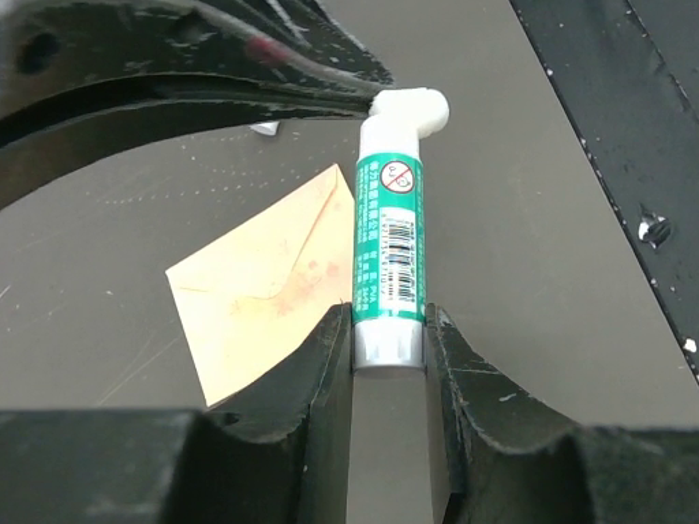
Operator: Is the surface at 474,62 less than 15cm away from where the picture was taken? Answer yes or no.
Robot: No.
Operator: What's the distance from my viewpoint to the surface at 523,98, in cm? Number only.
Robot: 33.8
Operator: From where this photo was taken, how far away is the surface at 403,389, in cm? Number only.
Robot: 33.3
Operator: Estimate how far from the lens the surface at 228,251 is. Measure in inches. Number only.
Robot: 16.0
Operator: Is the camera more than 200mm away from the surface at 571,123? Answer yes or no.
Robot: Yes.
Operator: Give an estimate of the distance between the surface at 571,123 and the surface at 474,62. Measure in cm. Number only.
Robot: 8.1
